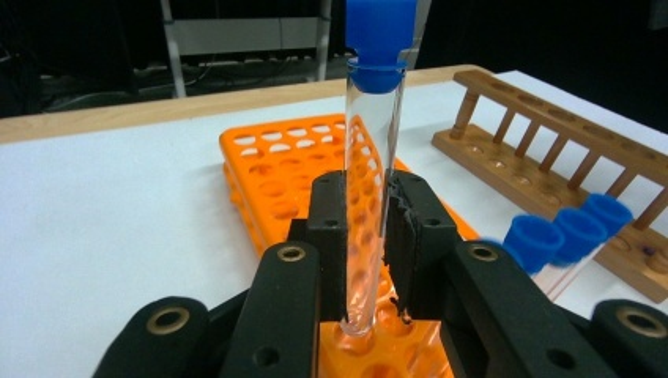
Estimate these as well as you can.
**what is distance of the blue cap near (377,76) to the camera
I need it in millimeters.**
Around 68 millimeters.

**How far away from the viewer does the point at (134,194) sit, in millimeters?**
Around 279 millimeters.

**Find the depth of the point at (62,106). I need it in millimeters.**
Around 1563 millimeters.

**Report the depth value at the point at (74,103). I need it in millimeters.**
Around 1594 millimeters.

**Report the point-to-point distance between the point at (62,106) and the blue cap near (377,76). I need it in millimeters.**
Around 1988 millimeters.

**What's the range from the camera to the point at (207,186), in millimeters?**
Around 296 millimeters.

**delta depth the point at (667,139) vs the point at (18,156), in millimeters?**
Around 182 millimeters.

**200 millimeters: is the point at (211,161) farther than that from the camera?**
Yes.

